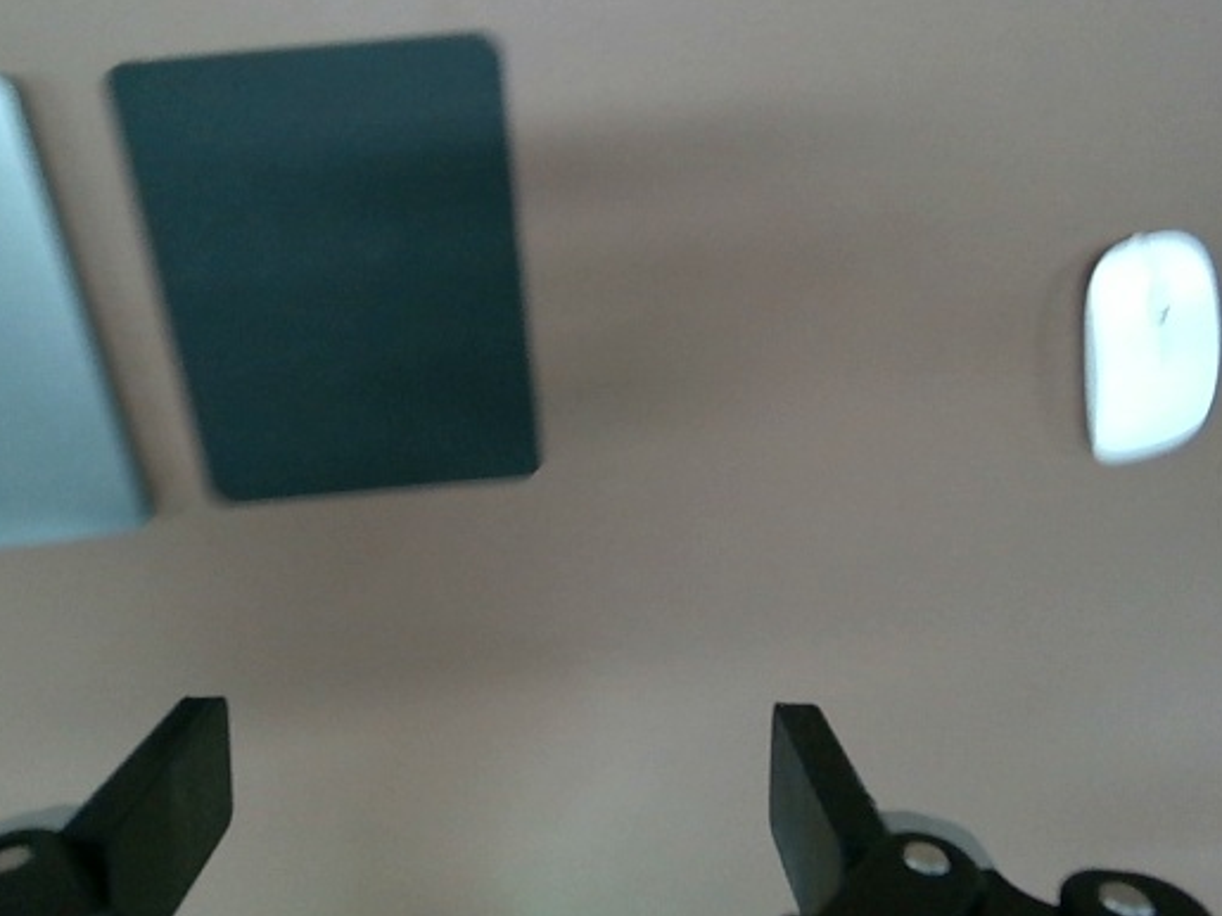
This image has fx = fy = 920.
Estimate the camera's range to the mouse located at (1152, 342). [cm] 43.4 cm
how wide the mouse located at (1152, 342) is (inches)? 2.7 in
